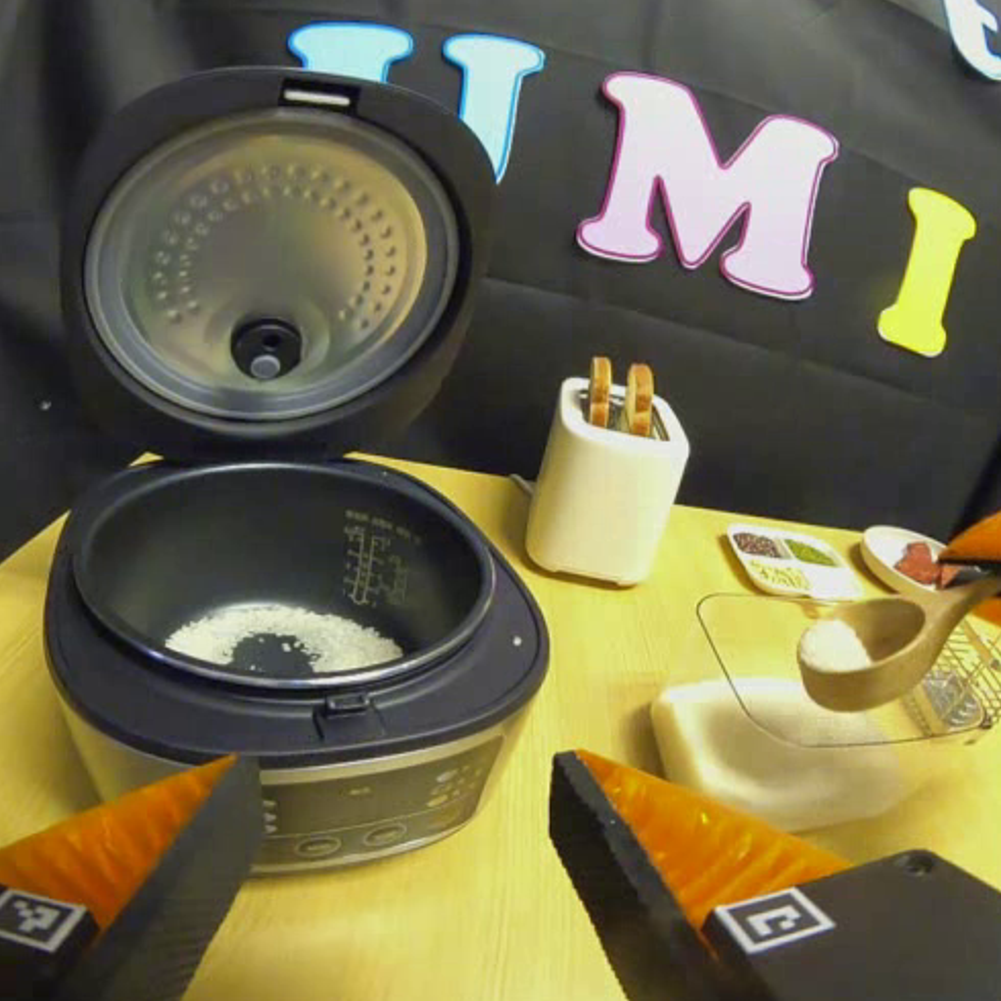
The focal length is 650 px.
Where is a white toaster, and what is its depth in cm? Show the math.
Position in the image: (607, 483)
Edges: (539, 467), (674, 502)
Apparent span = √((674 - 539)² + (502 - 467)²) = 139 px
Real span ≈ 13.0 cm
Distance = focal length × real span / apparent span = 650 × 13.0 / 139 = 60.8 cm
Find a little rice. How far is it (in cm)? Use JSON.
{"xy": [309, 630], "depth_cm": 40.9}
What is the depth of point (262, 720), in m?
0.215
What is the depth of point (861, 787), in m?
0.308
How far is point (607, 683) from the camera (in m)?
0.466
